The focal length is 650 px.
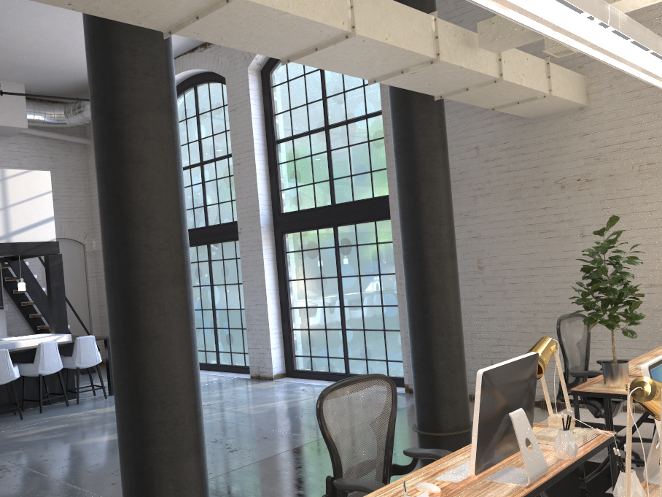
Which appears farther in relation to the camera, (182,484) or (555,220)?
(555,220)

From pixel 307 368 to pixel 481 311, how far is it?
3.35 metres

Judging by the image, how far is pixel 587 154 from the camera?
6.40 m

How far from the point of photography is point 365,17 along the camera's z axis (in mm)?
3920

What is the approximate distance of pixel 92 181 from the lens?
525 inches

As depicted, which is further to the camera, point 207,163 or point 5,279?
point 5,279

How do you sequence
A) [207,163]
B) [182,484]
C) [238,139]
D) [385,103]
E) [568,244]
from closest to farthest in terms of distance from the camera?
[182,484], [568,244], [385,103], [238,139], [207,163]

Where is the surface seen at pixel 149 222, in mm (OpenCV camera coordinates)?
(-1077, -155, 3834)

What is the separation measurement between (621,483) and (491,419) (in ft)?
1.63

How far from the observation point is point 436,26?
14.6ft

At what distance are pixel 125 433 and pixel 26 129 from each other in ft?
33.8

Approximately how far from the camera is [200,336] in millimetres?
11534

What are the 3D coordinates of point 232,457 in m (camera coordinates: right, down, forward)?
(-0.89, 1.89, 5.80)

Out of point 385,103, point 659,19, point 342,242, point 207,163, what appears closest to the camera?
point 659,19

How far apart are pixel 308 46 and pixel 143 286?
1.76 m

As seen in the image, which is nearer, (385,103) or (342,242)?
(385,103)

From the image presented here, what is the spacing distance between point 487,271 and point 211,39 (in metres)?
4.47

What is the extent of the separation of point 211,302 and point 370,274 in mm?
3609

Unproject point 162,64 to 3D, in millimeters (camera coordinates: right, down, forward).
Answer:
(-1026, -1121, 3977)

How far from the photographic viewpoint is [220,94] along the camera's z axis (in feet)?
35.6

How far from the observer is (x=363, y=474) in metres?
3.26

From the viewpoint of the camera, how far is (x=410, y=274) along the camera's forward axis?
6167mm

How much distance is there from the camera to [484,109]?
7.16m
